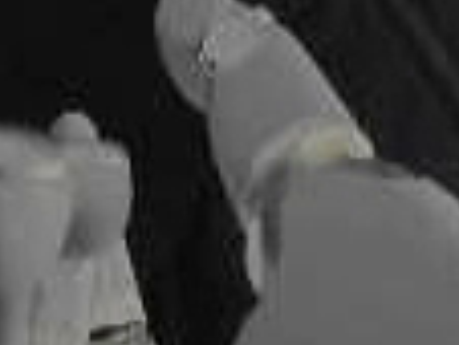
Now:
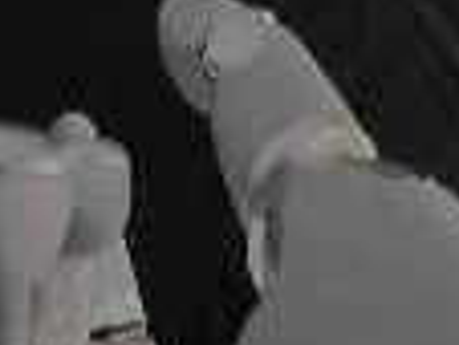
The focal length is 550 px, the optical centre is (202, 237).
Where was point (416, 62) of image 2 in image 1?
[381, 48]
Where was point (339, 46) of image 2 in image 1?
[302, 29]
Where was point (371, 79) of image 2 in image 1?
[334, 63]
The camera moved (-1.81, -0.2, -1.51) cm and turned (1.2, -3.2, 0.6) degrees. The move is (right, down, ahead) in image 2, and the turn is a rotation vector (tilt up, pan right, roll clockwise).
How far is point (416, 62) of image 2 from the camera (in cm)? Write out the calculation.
Same point in image 1: (381, 48)
Lens distortion: too large to triangulate
Depth by eye ~ 88.6 cm
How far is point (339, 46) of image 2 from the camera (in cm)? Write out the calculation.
Same point in image 1: (302, 29)
Lens distortion: too large to triangulate
Depth by eye ~ 80.6 cm
